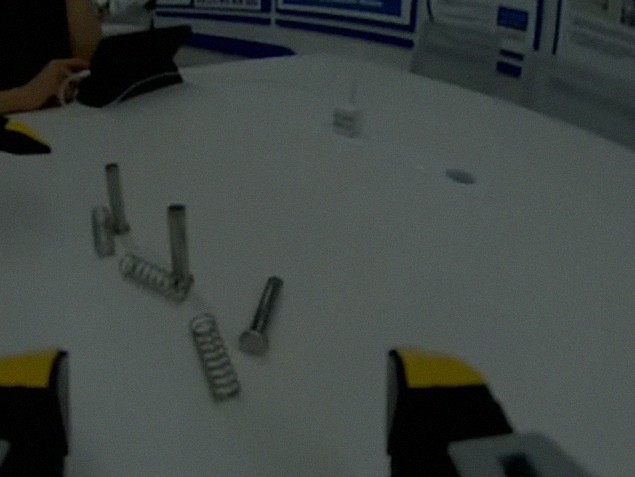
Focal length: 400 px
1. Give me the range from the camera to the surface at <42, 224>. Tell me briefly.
Estimated at 275mm.
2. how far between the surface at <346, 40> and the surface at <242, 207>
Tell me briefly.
roughly 2379mm
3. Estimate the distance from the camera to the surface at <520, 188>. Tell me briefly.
Estimated at 444mm.
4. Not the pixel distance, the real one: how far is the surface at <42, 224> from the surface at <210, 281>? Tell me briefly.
Roughly 161mm in a straight line.
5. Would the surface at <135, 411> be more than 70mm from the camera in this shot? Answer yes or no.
yes
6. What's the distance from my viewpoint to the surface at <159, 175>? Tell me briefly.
Approximately 375mm.
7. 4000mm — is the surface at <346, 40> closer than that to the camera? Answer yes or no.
yes
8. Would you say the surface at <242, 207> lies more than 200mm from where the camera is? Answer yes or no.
yes
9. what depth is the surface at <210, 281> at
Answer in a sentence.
It's 258mm away.
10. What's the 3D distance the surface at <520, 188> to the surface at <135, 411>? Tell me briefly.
About 456mm apart.
